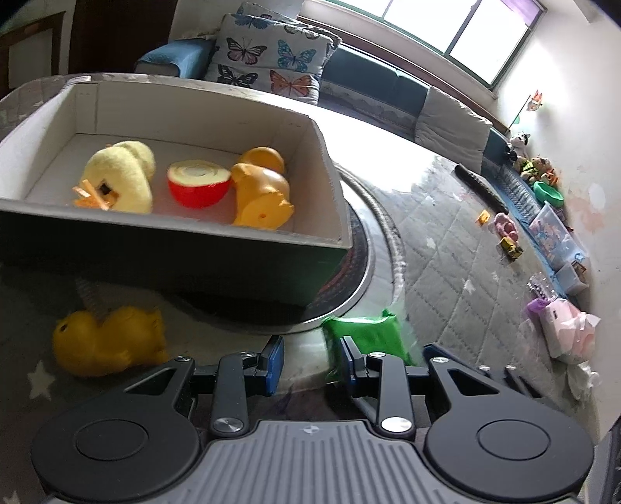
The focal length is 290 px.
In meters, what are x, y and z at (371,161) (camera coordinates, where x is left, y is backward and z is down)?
(-0.089, -0.413, -0.171)

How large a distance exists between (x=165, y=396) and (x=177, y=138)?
28.5 cm

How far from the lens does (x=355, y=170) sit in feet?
1.224

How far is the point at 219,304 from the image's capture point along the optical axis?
0.623 feet

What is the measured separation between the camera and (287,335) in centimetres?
19.6

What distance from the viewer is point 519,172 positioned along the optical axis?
1.785 metres

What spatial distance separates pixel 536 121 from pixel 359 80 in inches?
63.26

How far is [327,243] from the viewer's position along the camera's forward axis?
0.162 meters

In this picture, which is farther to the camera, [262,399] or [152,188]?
[152,188]

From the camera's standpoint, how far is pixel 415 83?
1.492 m

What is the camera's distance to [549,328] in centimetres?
31.5

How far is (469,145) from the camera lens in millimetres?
1656

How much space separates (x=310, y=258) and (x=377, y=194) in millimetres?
225

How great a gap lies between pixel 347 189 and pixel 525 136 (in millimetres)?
2457

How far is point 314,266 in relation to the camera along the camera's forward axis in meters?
0.174

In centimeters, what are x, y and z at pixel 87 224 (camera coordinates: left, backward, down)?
(11.4, -11.2, -2.4)

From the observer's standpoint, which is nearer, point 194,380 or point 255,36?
point 194,380

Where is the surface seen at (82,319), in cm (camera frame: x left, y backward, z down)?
(11.9, -11.3, 2.4)

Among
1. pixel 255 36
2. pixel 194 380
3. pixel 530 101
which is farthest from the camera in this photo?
pixel 530 101

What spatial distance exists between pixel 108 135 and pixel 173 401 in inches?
12.36

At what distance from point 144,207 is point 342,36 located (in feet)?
7.171

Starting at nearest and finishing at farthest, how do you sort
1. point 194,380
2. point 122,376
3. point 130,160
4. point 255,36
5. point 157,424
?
point 157,424 → point 194,380 → point 122,376 → point 130,160 → point 255,36

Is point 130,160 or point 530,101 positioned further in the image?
point 530,101
